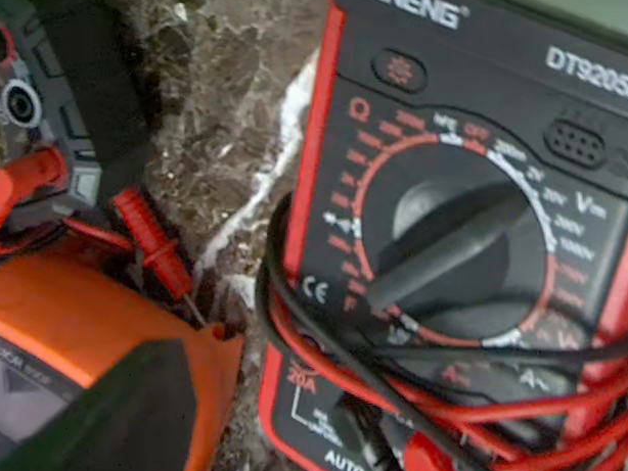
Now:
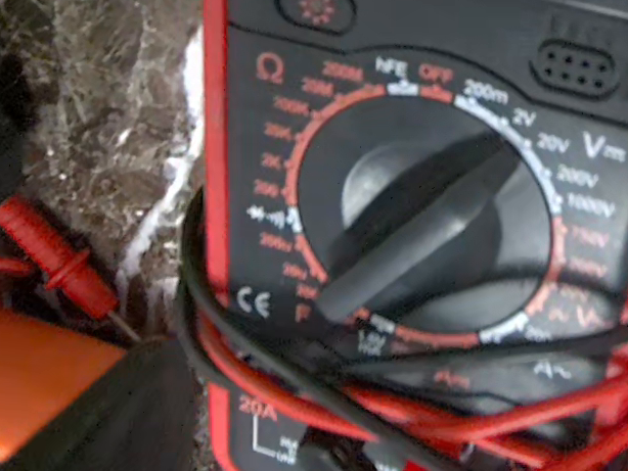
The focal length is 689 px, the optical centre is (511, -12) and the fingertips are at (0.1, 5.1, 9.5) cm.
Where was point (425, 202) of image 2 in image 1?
[455, 226]
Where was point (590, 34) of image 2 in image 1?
[589, 119]
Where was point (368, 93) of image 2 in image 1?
[426, 139]
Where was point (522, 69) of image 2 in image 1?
[538, 138]
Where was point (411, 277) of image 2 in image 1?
[437, 285]
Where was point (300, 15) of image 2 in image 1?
[386, 75]
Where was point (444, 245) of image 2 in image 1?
[465, 262]
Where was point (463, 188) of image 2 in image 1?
[484, 220]
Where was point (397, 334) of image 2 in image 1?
[419, 333]
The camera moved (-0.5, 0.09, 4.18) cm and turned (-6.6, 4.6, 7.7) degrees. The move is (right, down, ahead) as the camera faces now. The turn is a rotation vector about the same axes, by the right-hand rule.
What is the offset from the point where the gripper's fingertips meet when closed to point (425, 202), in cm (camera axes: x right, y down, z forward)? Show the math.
In image 1: (455, 226)
Lens distortion: small, but non-square pixels can throw off triangulation
Estimated depth ≈ 10.7 cm
Right of the camera ≈ -1.3 cm
Down from the camera ≈ 3.1 cm
Offset = (right, down, depth) - fingertips = (-1.3, 3.1, 10.7) - (0.1, 5.1, 9.5) = (-1.4, -2.0, 1.2) cm
Between the fingers? no
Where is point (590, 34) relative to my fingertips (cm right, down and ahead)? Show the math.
In image 1: (589, 119)
Lens distortion: small
Without the rotation = (589, 119) rotated by (6.6, -4.6, -7.7) degrees = (544, 30)
Parallax in x = 544 - 590 = -46 px
Pixels from centre = 544 - 511 = 33 px
Depth = (focal length × move right - pixels from centre × move ahead) / parallax = (689 × (-0.5) - 33 × 4.18) / (-46) = (-344.5 - 137.94) / (-46) = -482.44 / (-46) = 10.5 cm
Right of the camera = (x - centre x) × depth / focal length = (590 - 511) × 10.5 / 689 = 1.2 cm
Down from the camera = (y - centre y) × depth / focal length = (34 - (-12)) × 10.5 / 689 = 0.7 cm
Offset = (right, down, depth) - fingertips = (1.2, 0.7, 10.5) - (0.1, 5.1, 9.5) = (1.1, -4.4, 1.0) cm
Between the fingers? no
